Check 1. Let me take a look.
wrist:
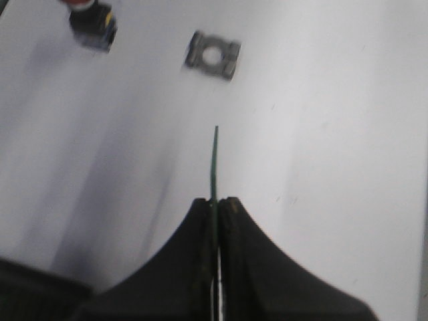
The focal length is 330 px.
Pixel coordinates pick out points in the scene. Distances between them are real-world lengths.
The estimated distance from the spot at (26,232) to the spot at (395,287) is 33.7 cm.
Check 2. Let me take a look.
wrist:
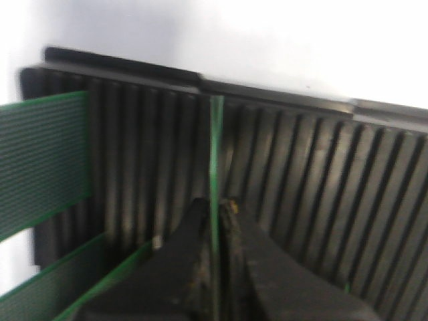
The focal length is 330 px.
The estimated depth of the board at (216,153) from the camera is 16.0 cm.
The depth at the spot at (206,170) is 17.1 cm.
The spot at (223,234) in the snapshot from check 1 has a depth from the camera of 10.1 cm.
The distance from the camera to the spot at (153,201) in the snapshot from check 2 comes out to 18.3 cm.
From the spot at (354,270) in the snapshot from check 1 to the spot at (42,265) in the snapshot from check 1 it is 27.9 cm.
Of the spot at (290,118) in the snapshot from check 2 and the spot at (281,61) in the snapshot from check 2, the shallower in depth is the spot at (290,118) in the snapshot from check 2.
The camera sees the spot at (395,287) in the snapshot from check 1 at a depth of 29.4 cm.
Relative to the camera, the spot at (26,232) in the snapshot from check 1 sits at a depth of 30.4 cm.
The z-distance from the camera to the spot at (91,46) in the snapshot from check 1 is 35.6 cm.
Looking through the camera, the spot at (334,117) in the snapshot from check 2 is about 15.8 cm away.
